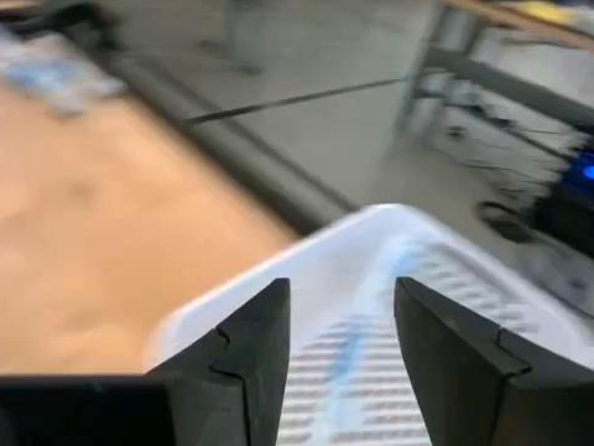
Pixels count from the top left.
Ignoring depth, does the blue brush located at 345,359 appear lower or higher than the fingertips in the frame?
lower
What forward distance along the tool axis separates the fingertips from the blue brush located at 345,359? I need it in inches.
approx. 5.0 inches
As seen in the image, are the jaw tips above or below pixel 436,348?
above
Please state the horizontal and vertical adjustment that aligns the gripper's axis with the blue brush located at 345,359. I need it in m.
right 0.018 metres, down 0.126 metres
